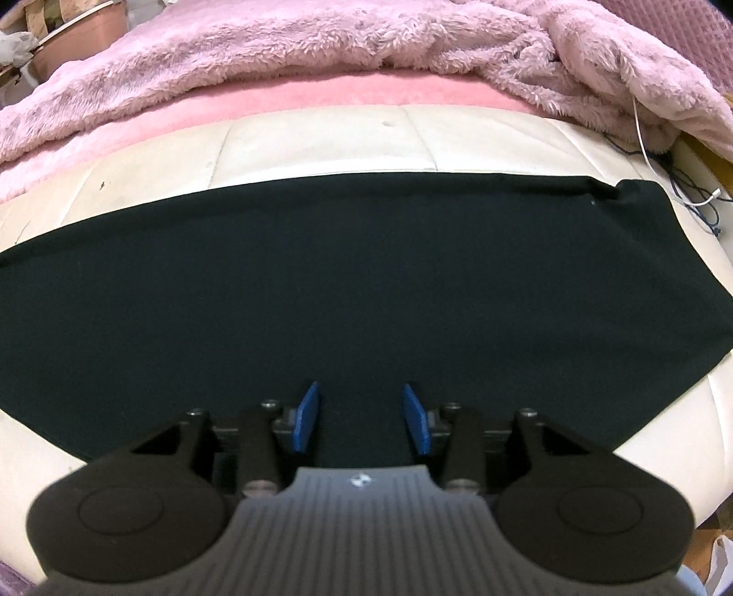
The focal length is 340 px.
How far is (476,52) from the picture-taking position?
1.146 feet

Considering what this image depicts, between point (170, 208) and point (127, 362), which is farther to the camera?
point (170, 208)

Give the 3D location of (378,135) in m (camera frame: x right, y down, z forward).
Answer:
(0.018, -0.168, 0.299)

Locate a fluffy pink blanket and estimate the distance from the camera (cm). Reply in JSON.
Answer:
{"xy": [284, 41], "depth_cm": 33.3}

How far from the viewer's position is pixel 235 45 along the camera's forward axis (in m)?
0.328

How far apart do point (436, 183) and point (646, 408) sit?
0.213m

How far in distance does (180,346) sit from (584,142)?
1.518ft

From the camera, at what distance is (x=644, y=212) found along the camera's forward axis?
0.213 m

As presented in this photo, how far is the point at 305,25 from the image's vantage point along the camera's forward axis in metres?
0.329

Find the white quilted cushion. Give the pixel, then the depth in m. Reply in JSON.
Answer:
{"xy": [320, 142], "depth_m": 0.294}

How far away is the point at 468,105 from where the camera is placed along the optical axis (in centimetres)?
35.1

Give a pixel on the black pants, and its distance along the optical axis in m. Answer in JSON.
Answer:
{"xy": [347, 293], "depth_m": 0.193}

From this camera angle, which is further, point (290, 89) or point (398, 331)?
point (290, 89)

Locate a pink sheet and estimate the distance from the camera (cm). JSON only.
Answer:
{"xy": [293, 98], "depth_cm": 35.7}

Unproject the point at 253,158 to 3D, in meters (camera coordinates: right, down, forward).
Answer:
(-0.098, -0.140, 0.284)

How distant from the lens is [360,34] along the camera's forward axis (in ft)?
1.123

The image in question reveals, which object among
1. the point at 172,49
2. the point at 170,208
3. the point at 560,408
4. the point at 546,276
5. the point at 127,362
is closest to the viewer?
the point at 560,408

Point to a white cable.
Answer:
[641,140]

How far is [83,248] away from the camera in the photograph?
0.223 metres

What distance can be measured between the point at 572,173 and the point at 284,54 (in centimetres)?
36.8

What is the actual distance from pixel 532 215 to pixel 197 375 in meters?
0.242

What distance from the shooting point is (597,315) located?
0.595 feet
